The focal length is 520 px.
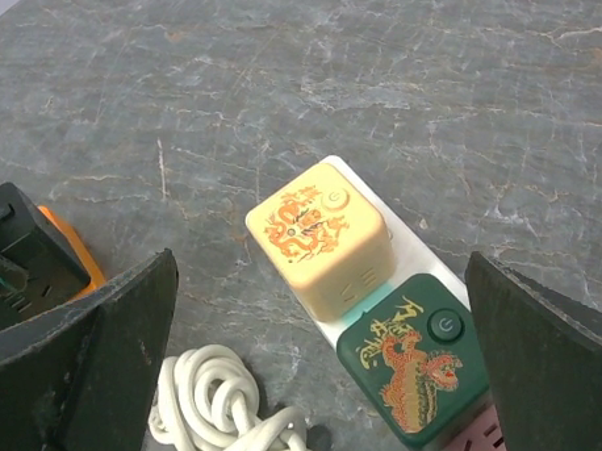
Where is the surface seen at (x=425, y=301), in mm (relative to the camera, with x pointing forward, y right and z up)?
(223, 54, -33)

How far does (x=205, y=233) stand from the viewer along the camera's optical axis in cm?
38.2

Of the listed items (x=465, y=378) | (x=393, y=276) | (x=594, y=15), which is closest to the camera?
(x=465, y=378)

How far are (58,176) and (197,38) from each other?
0.608 feet

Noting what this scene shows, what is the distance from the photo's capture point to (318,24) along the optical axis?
18.45 inches

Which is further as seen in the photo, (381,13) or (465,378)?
(381,13)

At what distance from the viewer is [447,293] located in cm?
22.3

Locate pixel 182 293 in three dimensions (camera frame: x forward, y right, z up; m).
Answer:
(0.362, -0.081, -0.047)

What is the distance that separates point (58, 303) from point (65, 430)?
0.830 feet

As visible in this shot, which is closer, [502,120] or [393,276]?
[393,276]

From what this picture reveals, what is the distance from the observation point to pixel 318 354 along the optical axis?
1.037 feet

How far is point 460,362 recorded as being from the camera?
0.207m

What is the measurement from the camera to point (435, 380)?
8.12 inches

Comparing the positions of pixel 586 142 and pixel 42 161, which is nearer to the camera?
pixel 586 142

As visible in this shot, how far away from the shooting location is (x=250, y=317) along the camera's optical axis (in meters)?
0.340

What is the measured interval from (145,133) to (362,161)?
0.198 meters

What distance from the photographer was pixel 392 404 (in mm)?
207

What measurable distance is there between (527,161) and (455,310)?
6.87 inches

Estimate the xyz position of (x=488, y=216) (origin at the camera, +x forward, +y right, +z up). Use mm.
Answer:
(331, 123, 6)

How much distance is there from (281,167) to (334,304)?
0.153 meters

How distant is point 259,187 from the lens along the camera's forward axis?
1.283 feet

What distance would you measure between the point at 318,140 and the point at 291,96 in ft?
0.185

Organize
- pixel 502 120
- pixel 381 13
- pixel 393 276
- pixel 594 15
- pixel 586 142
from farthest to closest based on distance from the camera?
1. pixel 381 13
2. pixel 594 15
3. pixel 502 120
4. pixel 586 142
5. pixel 393 276
